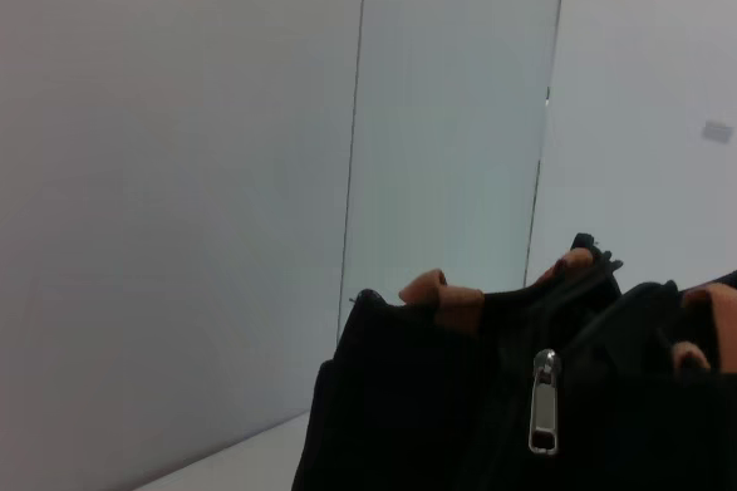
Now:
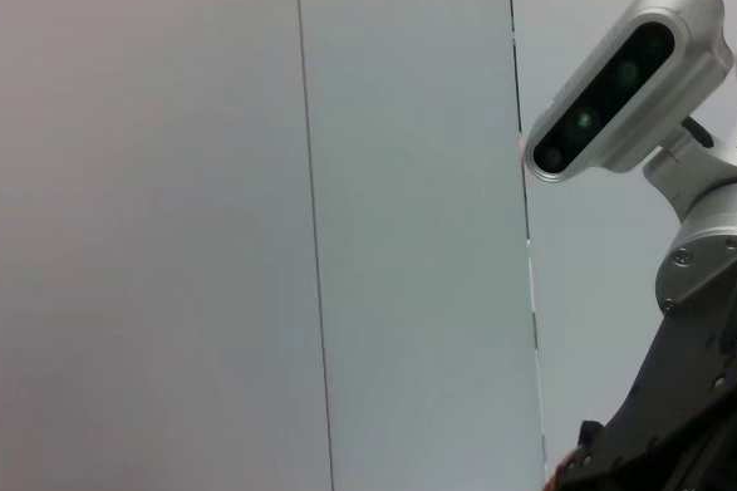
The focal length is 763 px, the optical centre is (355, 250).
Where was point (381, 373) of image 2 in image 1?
[396, 190]
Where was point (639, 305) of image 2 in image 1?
[640, 166]
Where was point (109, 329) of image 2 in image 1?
[175, 104]
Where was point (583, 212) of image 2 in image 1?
[607, 70]
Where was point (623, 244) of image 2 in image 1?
[638, 105]
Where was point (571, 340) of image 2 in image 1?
[570, 191]
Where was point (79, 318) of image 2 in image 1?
[151, 89]
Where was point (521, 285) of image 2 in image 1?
[534, 133]
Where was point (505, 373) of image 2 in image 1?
[504, 211]
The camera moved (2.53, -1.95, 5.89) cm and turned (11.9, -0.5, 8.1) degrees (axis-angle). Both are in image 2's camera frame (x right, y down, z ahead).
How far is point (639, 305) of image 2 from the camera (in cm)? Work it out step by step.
Same point in image 1: (640, 166)
Lens distortion: small
Without the rotation = (640, 166) rotated by (-11.9, 0.5, -8.1) degrees = (642, 285)
Shift in y = 285 - 305 = -20 px
Pixels from centre = 285 - 250 = 35 px
Depth = (focal length * move down - pixels from centre * move ahead) / shift = (763 * (-1.95) - 35 * 5.89) / (-20) = (-1487.85 - 206.15) / (-20) = -1694 / (-20) = 84.7 cm
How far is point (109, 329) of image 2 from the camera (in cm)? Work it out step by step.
Same point in image 1: (175, 104)
Lens distortion: small
Without the rotation = (175, 104) rotated by (-11.9, 0.5, -8.1) degrees = (177, 290)
Shift in x = 177 - 109 = 68 px
Pixels from centre = 177 - 355 = -178 px
Depth = (focal length * move right - pixels from centre * move ahead) / shift = (763 * 2.53 - (-178) * 5.89) / 68 = (1930.39 - (-1048.42)) / 68 = 2978.81 / 68 = 43.8 cm
